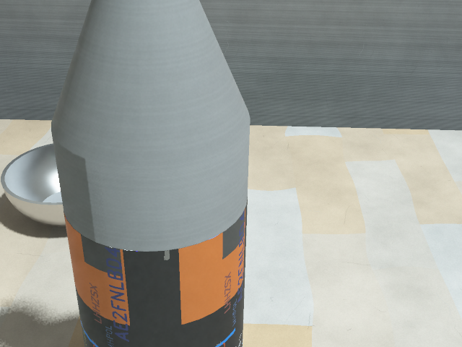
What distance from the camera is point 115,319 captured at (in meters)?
0.238

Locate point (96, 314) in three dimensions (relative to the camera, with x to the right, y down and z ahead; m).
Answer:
(-0.055, 0.057, 0.243)

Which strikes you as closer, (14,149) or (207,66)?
(207,66)

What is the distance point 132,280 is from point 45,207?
0.239 meters

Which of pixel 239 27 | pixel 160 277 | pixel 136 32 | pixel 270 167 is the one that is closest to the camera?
pixel 136 32

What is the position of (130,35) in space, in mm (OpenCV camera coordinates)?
(-33, -45, 193)

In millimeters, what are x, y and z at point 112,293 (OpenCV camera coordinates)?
(-46, 47, 231)

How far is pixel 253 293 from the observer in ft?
1.372

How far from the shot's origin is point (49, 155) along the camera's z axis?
520 millimetres

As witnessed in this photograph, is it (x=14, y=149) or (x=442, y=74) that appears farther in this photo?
(x=442, y=74)

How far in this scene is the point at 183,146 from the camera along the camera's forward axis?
0.658ft

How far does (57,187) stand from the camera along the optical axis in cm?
52.0

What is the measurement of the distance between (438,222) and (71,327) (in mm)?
303

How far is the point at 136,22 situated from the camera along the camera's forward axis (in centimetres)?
19.2

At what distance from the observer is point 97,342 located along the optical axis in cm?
25.3

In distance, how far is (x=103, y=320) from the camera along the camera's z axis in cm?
24.2

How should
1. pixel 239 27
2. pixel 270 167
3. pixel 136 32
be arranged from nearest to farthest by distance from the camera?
pixel 136 32, pixel 270 167, pixel 239 27

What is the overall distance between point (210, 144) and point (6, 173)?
32.4 centimetres

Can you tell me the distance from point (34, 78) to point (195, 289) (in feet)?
2.130

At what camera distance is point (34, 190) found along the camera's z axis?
1.662 feet

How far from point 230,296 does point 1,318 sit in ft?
0.700

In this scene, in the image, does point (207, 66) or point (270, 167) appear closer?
point (207, 66)

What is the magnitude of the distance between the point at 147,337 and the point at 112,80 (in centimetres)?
10.6
